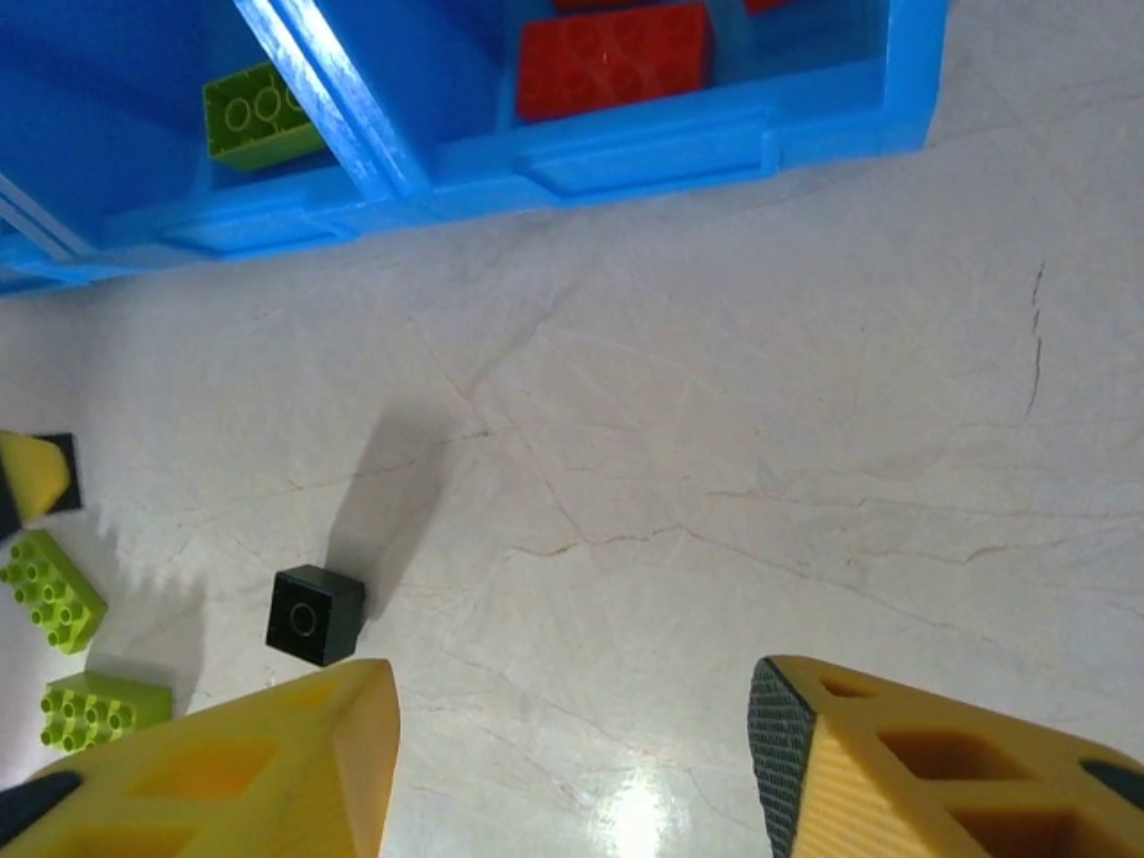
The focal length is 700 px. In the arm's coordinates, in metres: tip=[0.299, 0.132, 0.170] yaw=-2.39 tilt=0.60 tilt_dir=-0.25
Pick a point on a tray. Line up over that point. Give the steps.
Tray: pixel (590, 158)
Going straight down, the gripper lands at: (731, 546)
Gap right in the image ≈ -0.032 m
Gap up in the image ≈ 0.119 m
Image right, in the arm's axes = (cos(yaw), sin(yaw)) = (cos(-2.39), sin(-2.39)) = (-0.731, -0.683)
Image up, in the arm's axes = (-sin(yaw), cos(yaw)) = (0.683, -0.731)
Move = gap right × image right + gap up × image up = -0.032 × (-0.731, -0.683) + 0.119 × (0.683, -0.731) = (0.105, -0.065) m
New position = tip + move = (0.299, 0.132) + (0.105, -0.065) = (0.404, 0.067) m
Length of the move = √(0.105² + (-0.065)²) = 0.123 m
Already lined up (within 0.02 m)? 0.123 ≥ 0.02, so no
